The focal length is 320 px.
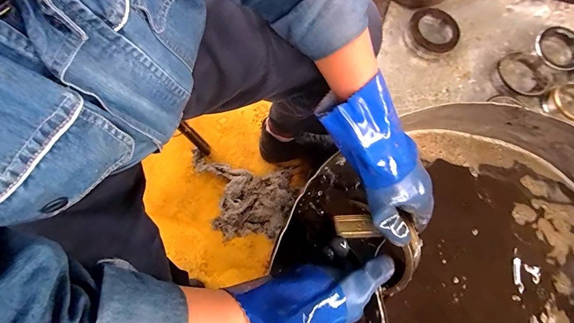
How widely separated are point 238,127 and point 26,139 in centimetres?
66.1

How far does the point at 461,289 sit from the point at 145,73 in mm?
473

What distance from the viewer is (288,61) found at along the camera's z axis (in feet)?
1.312

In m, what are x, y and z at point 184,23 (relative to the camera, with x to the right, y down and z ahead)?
(-0.093, -0.125, 0.292)

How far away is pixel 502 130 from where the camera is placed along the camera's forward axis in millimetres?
480

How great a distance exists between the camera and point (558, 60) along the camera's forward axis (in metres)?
0.881

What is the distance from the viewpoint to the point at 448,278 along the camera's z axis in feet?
1.450

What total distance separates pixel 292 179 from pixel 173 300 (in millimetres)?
554

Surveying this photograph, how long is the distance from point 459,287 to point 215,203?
1.772 ft

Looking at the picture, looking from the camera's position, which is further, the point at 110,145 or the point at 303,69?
the point at 303,69

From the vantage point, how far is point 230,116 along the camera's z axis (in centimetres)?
85.2

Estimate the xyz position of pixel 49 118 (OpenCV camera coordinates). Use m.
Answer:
(-0.143, -0.026, 0.192)

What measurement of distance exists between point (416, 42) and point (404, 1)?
0.132 meters

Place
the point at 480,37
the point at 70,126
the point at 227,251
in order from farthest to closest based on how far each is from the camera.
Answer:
1. the point at 480,37
2. the point at 227,251
3. the point at 70,126

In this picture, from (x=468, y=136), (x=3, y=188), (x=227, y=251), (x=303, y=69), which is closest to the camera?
(x=3, y=188)

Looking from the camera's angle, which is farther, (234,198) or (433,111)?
(234,198)

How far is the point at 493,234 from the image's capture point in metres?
0.460

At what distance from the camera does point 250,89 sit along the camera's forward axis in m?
0.442

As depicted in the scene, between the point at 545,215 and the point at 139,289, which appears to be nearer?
the point at 139,289

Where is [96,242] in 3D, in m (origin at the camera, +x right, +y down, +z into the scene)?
(-0.193, 0.082, 0.317)

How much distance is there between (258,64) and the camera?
41.1 centimetres

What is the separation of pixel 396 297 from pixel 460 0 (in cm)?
89.5

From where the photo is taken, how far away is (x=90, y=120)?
21.0 centimetres
